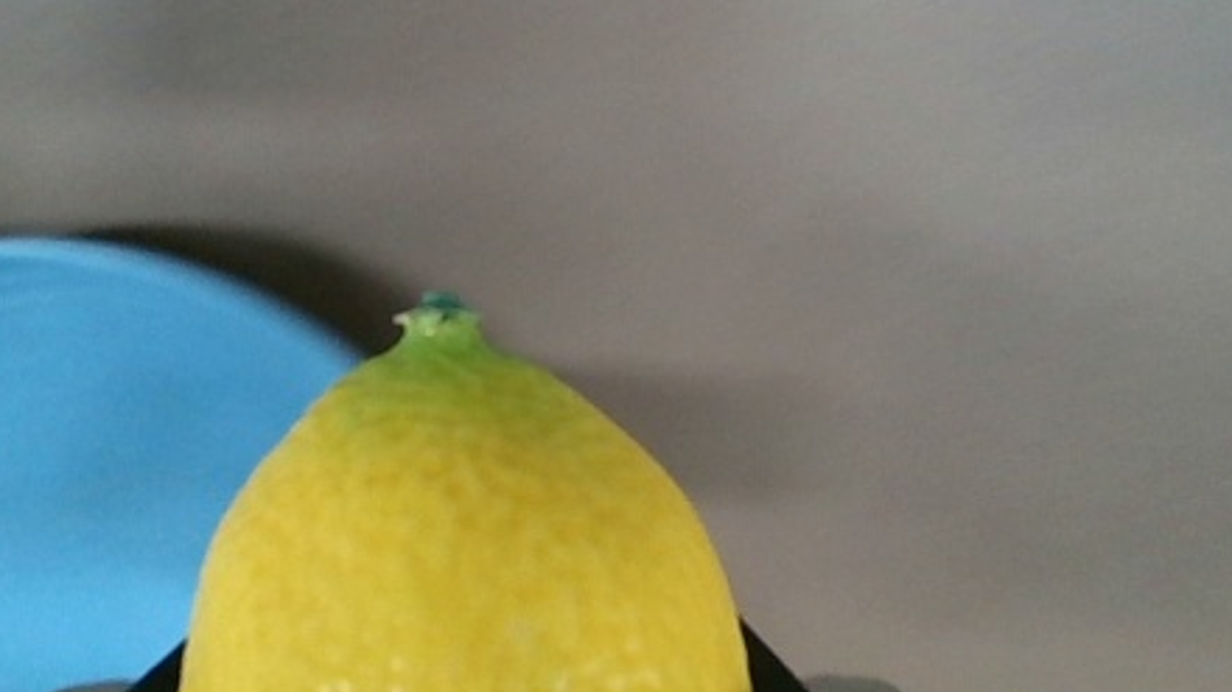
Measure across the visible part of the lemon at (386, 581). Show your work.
Physical span ≈ 5.2 cm
Edges: (200, 581), (726, 581)
Span in pixels = 726 - 200 = 526 px
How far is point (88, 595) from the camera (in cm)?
24.1
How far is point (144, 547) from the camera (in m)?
0.236
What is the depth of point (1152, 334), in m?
0.211
